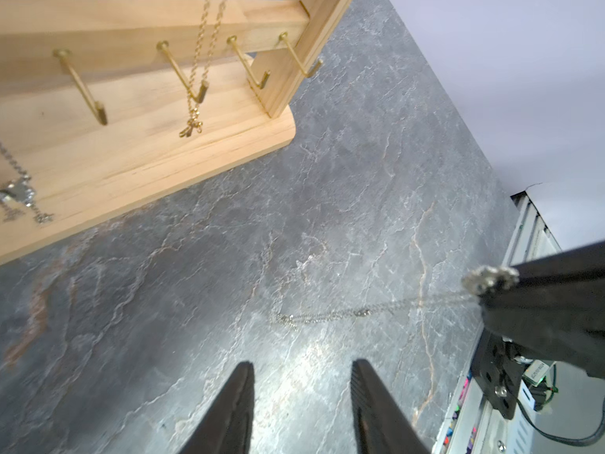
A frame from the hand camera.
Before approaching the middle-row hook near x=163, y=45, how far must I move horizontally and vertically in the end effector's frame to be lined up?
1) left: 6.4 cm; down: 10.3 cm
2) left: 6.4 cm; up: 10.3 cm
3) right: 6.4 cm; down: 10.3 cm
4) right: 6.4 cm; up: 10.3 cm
2) left: 6.4 cm; up: 10.3 cm
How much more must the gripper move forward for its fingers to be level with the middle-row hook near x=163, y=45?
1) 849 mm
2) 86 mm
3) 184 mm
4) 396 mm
2) 86 mm
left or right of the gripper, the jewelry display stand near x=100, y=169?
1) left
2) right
1) left
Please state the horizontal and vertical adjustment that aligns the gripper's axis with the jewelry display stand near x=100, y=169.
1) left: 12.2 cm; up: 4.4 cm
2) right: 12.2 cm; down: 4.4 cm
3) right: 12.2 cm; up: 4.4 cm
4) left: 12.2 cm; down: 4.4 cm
1) left: 12.2 cm; up: 4.4 cm
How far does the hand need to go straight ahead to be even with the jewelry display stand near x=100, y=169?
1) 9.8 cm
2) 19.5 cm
1) 9.8 cm
